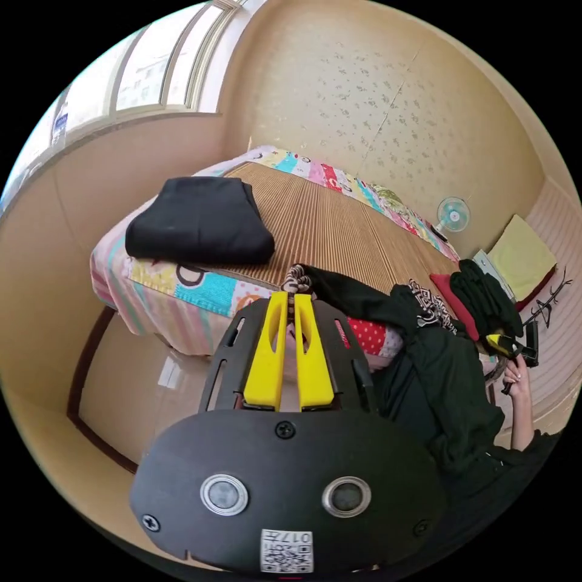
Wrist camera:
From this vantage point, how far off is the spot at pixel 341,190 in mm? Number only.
1078
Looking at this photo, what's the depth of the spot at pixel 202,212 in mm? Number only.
394
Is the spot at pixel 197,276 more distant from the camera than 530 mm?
no
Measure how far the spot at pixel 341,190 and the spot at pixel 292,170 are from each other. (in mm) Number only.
382
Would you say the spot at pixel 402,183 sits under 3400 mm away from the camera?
yes
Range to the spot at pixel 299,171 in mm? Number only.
1080
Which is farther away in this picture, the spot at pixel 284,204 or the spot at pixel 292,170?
spot at pixel 292,170
